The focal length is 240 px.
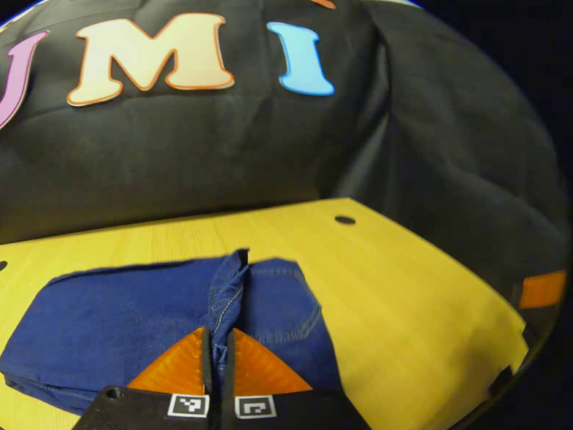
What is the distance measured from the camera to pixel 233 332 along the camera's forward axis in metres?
0.125

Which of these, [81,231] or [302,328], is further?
[81,231]

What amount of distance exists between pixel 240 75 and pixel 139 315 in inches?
20.93

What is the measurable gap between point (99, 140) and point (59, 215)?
220 mm

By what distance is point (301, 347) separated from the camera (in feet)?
0.575

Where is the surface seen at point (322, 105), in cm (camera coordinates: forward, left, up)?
(54.6, -11.3, 32.0)

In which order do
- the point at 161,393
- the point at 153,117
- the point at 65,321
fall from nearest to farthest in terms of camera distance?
1. the point at 161,393
2. the point at 65,321
3. the point at 153,117

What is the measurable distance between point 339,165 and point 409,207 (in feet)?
0.907

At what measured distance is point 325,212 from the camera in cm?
61.7

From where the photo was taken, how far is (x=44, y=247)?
0.296 metres

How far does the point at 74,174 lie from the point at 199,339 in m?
0.466

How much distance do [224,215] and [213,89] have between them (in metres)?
0.326

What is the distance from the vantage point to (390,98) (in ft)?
2.035

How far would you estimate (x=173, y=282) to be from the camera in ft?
0.848

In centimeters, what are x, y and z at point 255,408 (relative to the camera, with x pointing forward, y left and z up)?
(5.3, 0.4, -7.4)

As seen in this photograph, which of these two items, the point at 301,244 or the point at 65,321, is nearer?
the point at 65,321

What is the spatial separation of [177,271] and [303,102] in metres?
0.507

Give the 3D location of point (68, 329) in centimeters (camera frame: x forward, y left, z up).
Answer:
(13.8, 22.7, -14.0)

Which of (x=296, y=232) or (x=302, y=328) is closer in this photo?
(x=302, y=328)

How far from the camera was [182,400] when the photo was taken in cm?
5.0

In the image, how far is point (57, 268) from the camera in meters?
0.252

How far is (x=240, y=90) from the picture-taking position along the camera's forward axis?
43.5 cm

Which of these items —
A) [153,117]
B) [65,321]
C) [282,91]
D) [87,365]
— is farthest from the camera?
[282,91]
